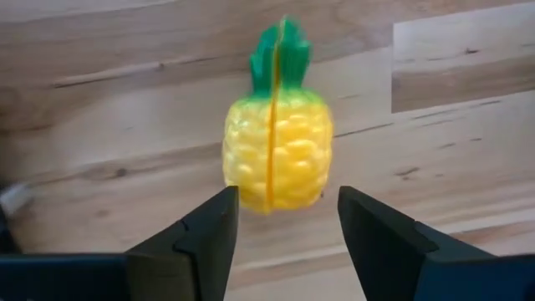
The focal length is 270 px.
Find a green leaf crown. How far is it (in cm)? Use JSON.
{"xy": [292, 63], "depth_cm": 11.1}
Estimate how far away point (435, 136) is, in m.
0.15
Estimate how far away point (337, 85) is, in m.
0.13
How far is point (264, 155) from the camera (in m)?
0.11
